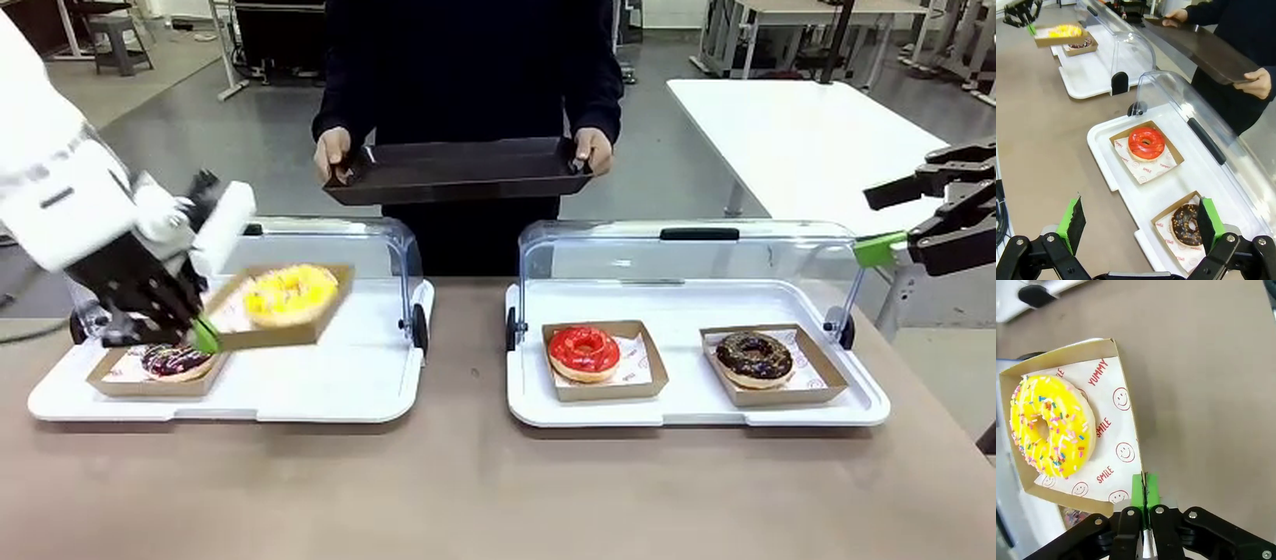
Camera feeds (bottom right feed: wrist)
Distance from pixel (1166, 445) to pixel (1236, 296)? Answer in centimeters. around 26.2 cm
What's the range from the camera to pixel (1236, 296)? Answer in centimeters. around 25.9 cm
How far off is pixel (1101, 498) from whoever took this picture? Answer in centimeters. around 17.9 cm
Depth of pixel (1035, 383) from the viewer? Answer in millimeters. around 163 mm
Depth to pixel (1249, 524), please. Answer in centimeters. around 31.0 cm
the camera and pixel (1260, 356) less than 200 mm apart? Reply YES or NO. NO
